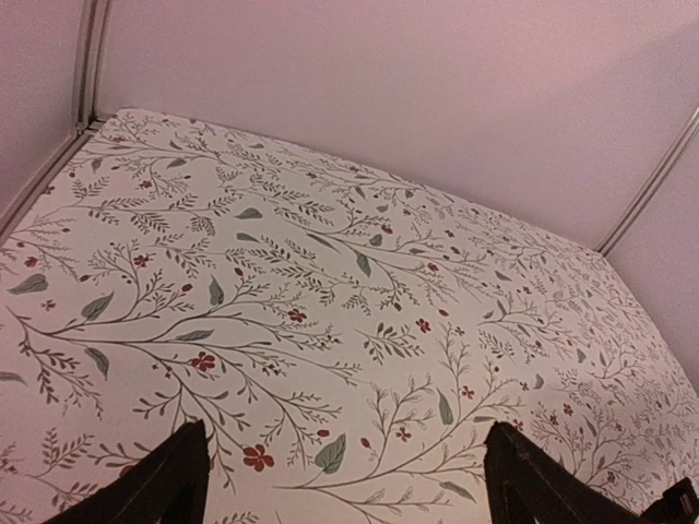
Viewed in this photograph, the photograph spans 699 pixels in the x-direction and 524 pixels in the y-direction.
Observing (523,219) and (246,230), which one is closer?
(246,230)

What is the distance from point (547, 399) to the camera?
0.34 m

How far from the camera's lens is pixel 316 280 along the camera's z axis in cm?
34.4

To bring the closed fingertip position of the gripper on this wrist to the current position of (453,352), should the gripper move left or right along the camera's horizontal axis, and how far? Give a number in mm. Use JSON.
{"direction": "right", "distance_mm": 103}

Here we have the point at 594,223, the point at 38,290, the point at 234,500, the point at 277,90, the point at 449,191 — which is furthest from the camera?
the point at 594,223

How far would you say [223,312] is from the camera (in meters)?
0.28

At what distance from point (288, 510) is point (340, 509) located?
1.29 inches

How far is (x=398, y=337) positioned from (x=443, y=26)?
44.0 centimetres

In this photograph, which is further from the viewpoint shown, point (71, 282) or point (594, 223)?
point (594, 223)

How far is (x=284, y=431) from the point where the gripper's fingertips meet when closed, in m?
0.15

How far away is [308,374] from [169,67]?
0.45 metres

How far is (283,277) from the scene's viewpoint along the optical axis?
12.96 inches

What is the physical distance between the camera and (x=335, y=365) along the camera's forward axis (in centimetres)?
28.0

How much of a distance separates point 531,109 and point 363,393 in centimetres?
56.9

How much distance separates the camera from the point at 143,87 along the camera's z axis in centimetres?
44.4

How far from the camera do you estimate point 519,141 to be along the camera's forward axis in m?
0.61

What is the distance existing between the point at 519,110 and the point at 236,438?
636mm

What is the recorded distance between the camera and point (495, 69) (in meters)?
0.52

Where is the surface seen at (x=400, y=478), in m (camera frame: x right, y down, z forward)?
(0.037, 0.152, 0.223)

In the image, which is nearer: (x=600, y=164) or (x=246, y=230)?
(x=246, y=230)

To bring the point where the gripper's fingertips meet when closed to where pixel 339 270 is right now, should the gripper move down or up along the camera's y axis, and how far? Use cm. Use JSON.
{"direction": "up", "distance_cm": 3.9}

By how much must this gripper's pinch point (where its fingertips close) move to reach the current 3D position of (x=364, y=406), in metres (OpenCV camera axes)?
(0.013, 0.059, 0.167)

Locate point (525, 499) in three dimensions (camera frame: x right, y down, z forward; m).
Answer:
(0.042, 0.057, 0.068)

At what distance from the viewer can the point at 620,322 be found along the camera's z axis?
0.57 m

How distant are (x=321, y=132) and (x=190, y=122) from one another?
0.20 meters

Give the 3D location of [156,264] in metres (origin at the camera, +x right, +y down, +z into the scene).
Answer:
(-0.156, 0.006, 0.280)

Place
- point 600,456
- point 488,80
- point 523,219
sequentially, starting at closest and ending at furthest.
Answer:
1. point 600,456
2. point 488,80
3. point 523,219
